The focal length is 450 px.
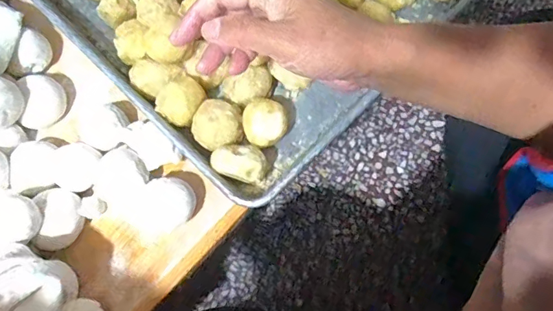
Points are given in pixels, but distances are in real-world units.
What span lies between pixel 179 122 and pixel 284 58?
21.0cm

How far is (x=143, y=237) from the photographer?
0.467 m

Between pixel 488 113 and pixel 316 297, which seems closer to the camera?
pixel 488 113

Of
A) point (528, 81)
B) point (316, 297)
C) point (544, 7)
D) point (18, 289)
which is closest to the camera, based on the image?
point (528, 81)

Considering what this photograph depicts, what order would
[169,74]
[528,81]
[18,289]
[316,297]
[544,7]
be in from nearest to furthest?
[528,81] → [18,289] → [169,74] → [316,297] → [544,7]

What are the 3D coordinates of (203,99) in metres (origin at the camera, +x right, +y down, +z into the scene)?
(-0.077, -0.059, 0.474)

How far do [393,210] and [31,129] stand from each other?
20.74 inches

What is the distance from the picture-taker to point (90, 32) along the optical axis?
52.8cm

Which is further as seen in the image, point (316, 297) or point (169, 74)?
point (316, 297)

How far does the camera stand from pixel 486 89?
30.3cm

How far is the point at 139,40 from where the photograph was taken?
481 millimetres

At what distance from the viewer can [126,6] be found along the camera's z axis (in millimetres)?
500

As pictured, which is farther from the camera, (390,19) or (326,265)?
(326,265)

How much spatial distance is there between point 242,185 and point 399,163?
0.373 metres

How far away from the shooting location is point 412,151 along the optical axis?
75.3cm

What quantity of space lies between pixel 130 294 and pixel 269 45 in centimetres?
30.3

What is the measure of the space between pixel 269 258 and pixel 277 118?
32.3cm

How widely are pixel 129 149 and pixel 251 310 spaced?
341 millimetres

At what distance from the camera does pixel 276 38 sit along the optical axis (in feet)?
0.923

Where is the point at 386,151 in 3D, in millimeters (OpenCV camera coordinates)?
(186, -6, 756)

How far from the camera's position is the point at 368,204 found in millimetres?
729

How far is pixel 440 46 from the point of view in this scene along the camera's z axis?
293mm

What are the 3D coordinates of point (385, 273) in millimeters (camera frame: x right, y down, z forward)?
(170, 184, 697)
